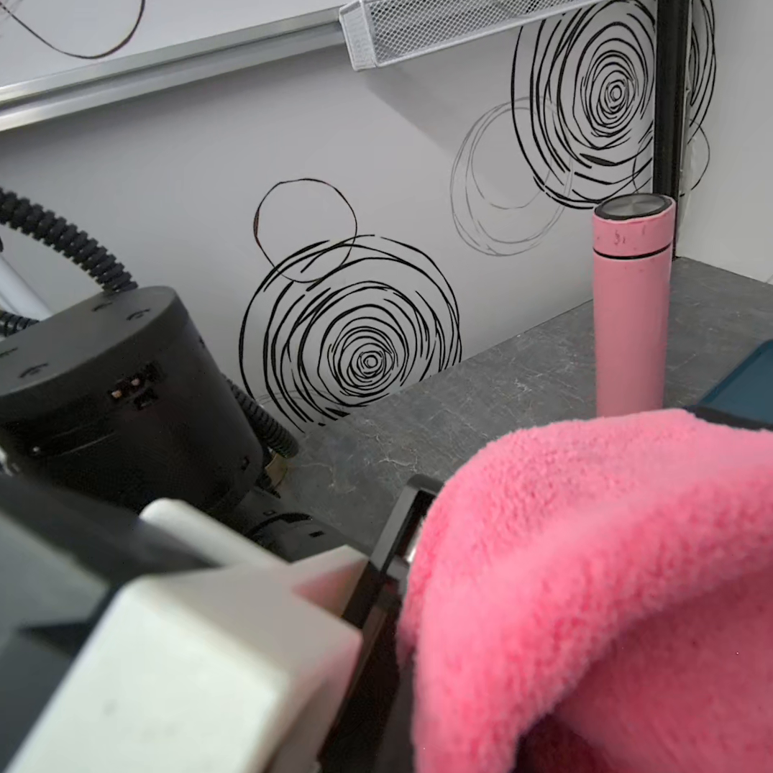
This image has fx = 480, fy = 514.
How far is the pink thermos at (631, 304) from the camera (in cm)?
40.4
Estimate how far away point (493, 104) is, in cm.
63.0
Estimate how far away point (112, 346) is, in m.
0.12
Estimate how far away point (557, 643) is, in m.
0.06
